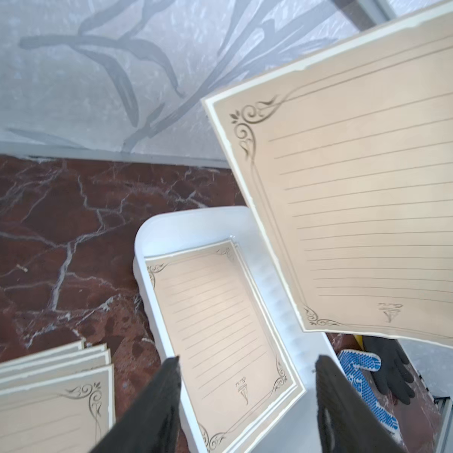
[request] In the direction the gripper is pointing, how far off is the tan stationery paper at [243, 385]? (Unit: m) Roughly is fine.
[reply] 0.17 m
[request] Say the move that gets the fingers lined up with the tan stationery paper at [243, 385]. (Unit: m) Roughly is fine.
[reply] 0.01 m left / 0.27 m down
